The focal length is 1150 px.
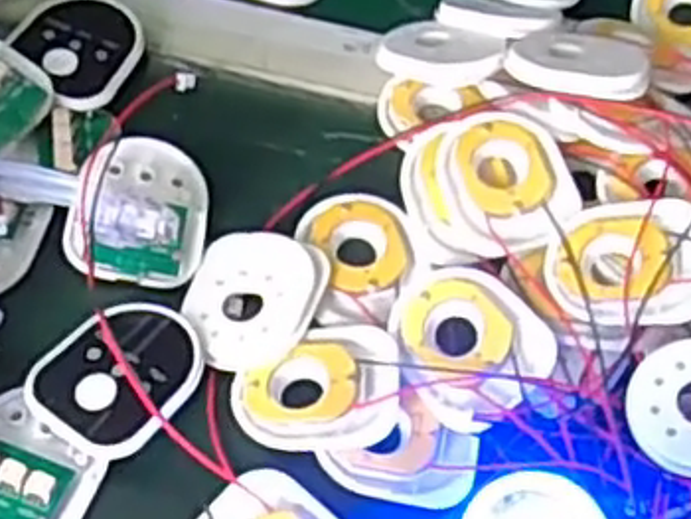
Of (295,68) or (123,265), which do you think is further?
(295,68)

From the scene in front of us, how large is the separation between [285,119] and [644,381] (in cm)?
18.2

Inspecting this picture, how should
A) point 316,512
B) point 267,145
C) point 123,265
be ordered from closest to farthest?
point 316,512
point 123,265
point 267,145

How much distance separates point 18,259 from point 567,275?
0.201 meters

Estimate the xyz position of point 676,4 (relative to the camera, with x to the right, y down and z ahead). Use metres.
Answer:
(0.150, -0.116, 0.520)

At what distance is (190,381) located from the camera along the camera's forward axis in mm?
392

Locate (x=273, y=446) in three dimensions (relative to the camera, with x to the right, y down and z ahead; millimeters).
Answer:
(-24, 64, 390)

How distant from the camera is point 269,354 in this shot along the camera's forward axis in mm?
404

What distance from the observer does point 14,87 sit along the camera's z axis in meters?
0.442

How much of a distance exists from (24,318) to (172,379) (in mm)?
62

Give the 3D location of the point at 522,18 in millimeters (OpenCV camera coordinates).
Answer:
(76, -103, 493)

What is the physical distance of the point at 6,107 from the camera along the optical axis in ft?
1.443

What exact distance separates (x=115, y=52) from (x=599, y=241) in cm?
20.6

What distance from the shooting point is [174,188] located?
0.436 metres

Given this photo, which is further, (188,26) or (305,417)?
(188,26)

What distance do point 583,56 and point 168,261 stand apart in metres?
0.180

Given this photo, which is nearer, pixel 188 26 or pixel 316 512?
pixel 316 512

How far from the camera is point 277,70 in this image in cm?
48.5

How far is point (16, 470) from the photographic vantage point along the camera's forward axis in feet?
1.233

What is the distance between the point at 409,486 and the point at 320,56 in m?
0.195

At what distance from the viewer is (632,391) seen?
1.264ft

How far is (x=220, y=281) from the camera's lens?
42.1 centimetres

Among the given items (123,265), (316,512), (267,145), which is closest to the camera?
(316,512)
